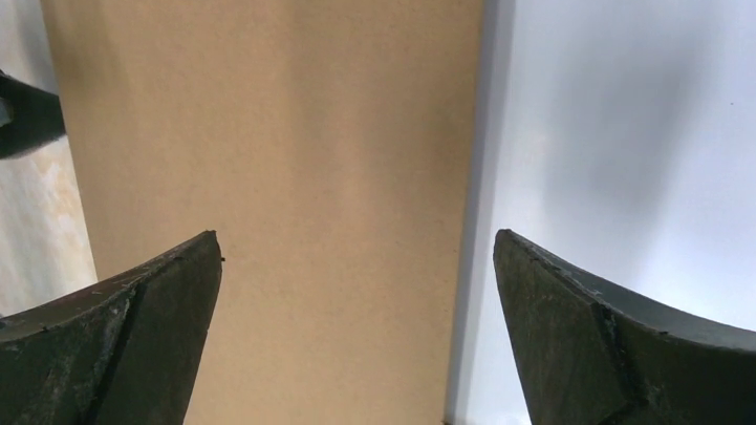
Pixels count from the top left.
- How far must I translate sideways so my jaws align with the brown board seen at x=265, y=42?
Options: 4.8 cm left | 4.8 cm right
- 4.8 cm left
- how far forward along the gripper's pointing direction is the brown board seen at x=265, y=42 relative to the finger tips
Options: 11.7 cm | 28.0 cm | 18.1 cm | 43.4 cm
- 11.7 cm
